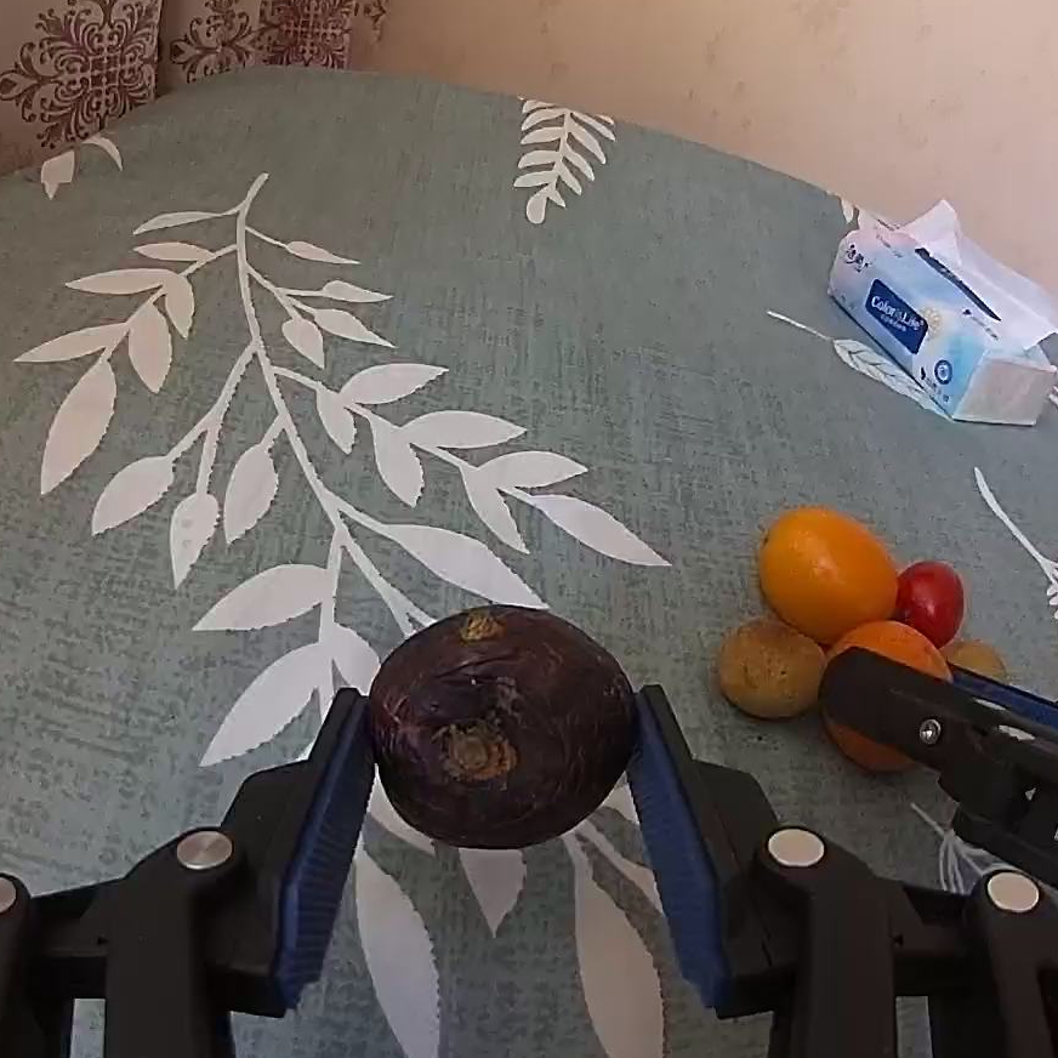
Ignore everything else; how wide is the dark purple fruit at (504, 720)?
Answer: 41 mm
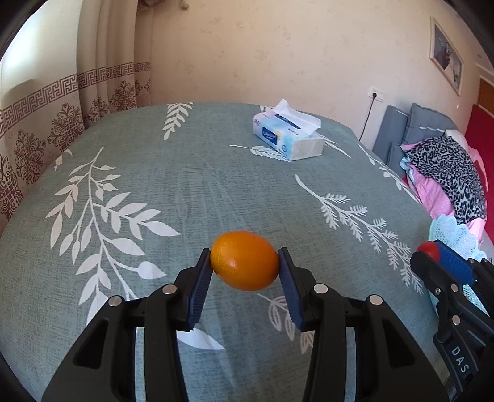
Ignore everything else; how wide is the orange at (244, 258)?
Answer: 41 mm
